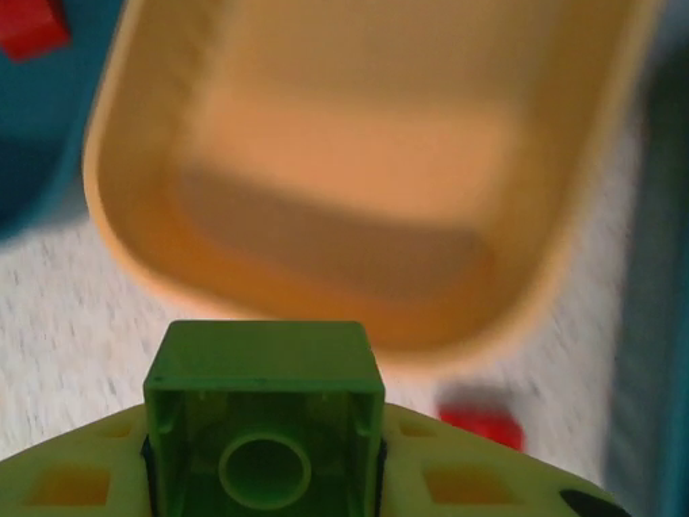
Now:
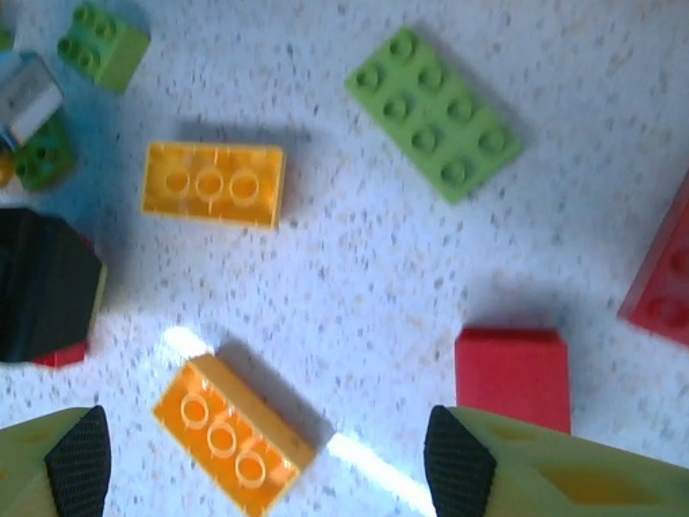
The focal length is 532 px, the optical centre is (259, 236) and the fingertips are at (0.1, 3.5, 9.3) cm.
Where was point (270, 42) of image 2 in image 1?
[92, 384]
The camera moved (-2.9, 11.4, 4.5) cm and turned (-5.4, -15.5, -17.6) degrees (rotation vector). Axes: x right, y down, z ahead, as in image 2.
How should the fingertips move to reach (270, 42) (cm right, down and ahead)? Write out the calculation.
Match in image 1: (92, 384)
Lens distortion: small
Corrected for the turn = (92, 384) rotated by (5.4, 15.5, 17.6) degrees = (214, 293)
Disparity in y = 293 - 42 = 251 px
Pixels from centre = 293 - 236 = 57 px
Depth = (focal length * move down - pixels from centre * move ahead) / disparity = (532 * 11.4 - 57 * 4.5) / 251 = (6064.8 - 256.5) / 251 = 5808.3 / 251 = 23.1 cm
Right of the camera = (x - centre x) * depth / focal length = (270 - 259) * 23.1 / 532 = 0.5 cm
Down from the camera = (y - centre y) * depth / focal length = (42 - 236) * 23.1 / 532 = -8.4 cm
From the fingertips = (right, down, depth) - fingertips = (0.5, -8.4, 23.1) - (0.1, 3.5, 9.3) = (0.4, -11.9, 13.8) cm
Would closing now pinch that exact spot? no
